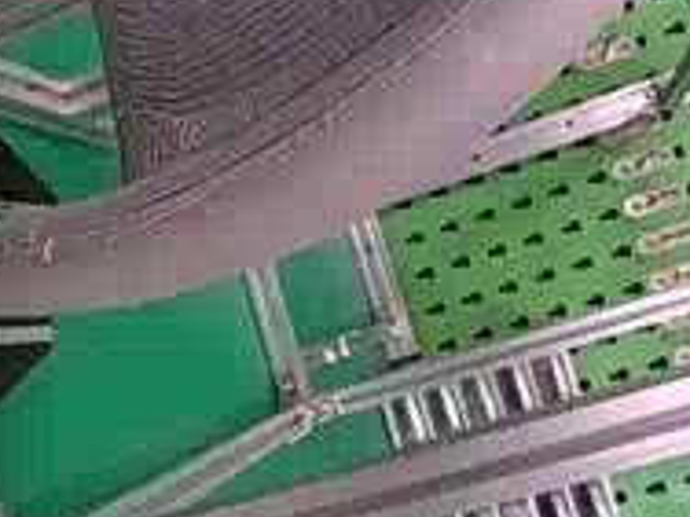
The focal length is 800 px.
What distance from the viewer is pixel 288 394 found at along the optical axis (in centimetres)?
62.9

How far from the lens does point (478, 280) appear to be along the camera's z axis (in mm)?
1047

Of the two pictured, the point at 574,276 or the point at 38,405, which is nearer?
the point at 38,405

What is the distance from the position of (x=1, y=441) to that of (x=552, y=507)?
2.268 feet

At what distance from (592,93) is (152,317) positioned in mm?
734

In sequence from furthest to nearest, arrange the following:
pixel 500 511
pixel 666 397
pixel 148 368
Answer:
pixel 500 511 → pixel 148 368 → pixel 666 397

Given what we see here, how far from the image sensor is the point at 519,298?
3.393 ft

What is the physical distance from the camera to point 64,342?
0.389 meters

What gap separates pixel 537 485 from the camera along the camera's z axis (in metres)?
0.218

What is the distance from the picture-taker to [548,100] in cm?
103.1

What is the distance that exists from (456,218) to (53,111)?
28.30 inches

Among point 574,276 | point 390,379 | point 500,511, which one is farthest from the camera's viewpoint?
point 574,276

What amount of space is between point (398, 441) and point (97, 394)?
565 millimetres

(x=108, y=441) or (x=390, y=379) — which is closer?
(x=108, y=441)

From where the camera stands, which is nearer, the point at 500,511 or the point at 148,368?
the point at 148,368

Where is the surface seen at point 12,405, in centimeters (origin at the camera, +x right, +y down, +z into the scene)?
(-14.1, 6.2, 33.9)

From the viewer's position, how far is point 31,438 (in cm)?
34.0

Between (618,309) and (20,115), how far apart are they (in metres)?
0.421

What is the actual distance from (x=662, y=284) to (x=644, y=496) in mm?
273

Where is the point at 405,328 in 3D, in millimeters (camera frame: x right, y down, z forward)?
(81, 93, 1052)

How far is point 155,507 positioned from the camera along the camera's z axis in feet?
1.204

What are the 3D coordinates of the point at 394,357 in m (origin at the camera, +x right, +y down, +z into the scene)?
(0.066, 0.130, 1.036)

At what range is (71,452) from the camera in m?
0.362
